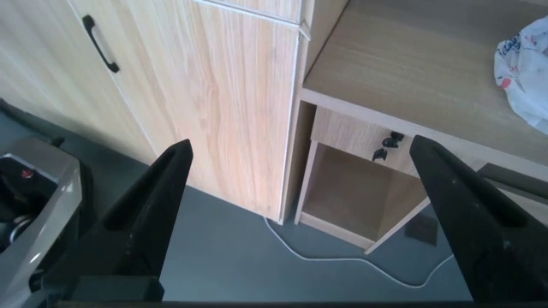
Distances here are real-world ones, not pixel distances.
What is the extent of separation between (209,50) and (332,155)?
71.2 centimetres

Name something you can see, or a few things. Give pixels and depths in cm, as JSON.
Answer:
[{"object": "wooden cabinet", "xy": [240, 94], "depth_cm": 52.1}]

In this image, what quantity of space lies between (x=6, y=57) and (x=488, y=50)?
1208 millimetres

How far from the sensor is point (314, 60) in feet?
1.61

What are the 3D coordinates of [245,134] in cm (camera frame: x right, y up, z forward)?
(-6.7, 6.4, 61.8)

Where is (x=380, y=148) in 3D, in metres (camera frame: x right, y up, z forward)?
(0.185, 0.028, 0.499)

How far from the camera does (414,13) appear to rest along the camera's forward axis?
59.2cm

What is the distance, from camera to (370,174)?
104.1 centimetres

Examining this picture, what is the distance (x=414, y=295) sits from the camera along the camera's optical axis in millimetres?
965

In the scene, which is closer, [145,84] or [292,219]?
[145,84]

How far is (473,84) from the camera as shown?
0.48 m

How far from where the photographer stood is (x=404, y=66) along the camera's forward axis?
1.638 feet

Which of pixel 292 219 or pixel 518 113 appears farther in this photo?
pixel 292 219

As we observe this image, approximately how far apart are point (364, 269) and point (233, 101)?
2.562ft

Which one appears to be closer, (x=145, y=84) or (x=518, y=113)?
(x=518, y=113)

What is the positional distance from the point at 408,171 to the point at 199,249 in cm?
76.6

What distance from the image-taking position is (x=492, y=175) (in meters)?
0.49

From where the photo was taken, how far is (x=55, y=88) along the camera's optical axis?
0.83 metres
